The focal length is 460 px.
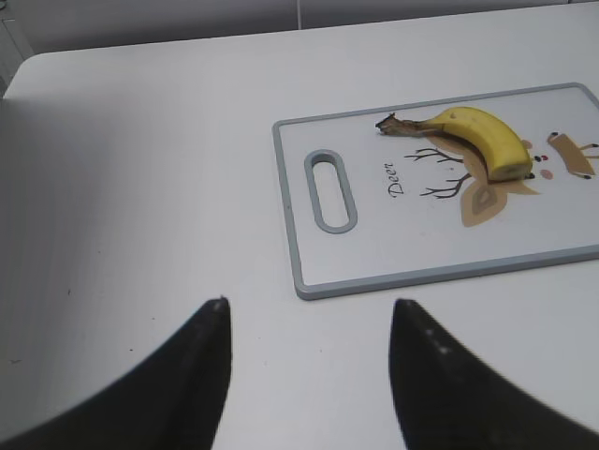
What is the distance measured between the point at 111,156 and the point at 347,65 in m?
0.308

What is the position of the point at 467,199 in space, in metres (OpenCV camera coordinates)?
(0.155, -0.010, 0.434)

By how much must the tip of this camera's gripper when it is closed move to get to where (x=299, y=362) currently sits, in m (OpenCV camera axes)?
(-0.005, 0.082, 0.226)

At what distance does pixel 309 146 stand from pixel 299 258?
14.3cm

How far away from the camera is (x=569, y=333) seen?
0.353 metres

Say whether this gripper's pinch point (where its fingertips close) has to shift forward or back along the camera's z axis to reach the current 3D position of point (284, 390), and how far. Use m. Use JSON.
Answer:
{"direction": "forward", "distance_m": 0.214}

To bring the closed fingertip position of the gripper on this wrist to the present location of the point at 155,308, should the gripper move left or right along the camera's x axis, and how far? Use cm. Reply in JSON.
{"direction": "left", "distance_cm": 12.3}

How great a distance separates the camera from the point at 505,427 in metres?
0.066

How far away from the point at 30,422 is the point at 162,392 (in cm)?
32.5

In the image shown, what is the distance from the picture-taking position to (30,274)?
1.336 ft

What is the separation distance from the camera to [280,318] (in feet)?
1.214

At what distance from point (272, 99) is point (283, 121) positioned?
5.0cm

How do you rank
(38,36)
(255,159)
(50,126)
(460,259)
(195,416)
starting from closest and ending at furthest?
(195,416) < (460,259) < (255,159) < (50,126) < (38,36)

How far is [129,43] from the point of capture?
0.696 meters

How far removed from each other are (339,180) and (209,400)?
1.226ft

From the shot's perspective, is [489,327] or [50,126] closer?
[489,327]

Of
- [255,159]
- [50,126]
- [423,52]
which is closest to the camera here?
[255,159]

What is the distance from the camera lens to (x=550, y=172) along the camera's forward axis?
451 mm

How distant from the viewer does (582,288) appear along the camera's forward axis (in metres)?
0.377

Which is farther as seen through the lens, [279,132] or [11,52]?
[11,52]

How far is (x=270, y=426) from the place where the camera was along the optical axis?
12.55 inches

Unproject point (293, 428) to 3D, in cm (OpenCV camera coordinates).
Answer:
(-0.6, 15.0, 31.7)

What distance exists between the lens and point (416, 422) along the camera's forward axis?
0.098 metres

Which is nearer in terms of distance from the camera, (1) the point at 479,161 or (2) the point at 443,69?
(1) the point at 479,161

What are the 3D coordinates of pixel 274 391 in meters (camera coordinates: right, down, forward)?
(-0.020, 0.131, 0.334)

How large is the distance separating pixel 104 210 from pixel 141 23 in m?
0.356

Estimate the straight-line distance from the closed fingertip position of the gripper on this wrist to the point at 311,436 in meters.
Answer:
0.228
